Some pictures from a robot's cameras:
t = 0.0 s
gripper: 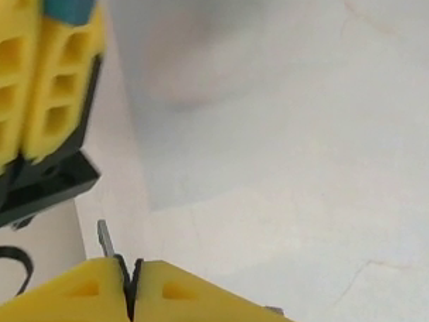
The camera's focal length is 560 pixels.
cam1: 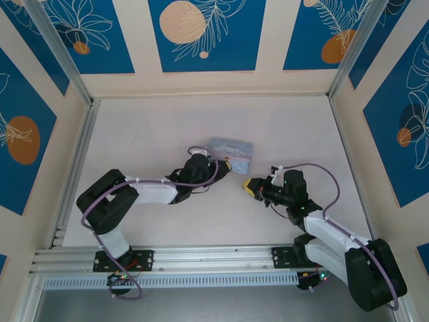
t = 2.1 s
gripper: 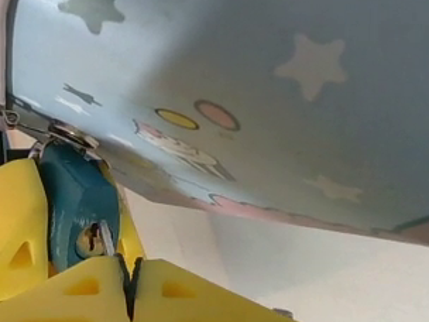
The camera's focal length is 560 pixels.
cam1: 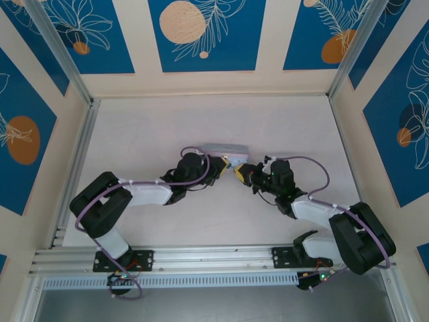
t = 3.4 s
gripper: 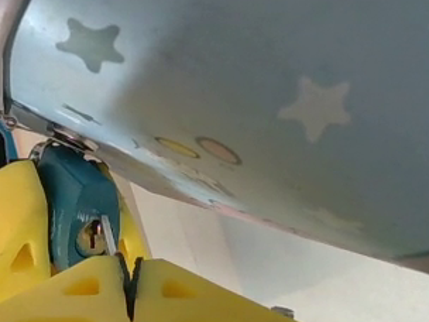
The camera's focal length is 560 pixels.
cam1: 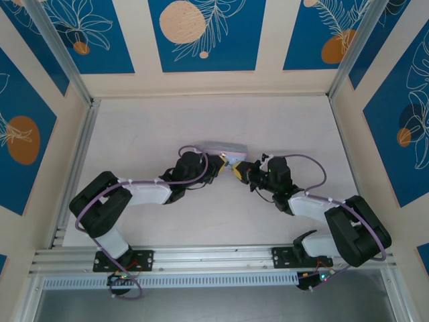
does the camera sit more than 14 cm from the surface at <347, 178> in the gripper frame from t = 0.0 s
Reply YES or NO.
YES.
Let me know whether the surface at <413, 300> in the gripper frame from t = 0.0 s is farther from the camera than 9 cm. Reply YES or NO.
YES.
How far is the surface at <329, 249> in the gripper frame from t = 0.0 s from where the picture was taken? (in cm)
23.1
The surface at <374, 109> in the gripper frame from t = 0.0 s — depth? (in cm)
18.9
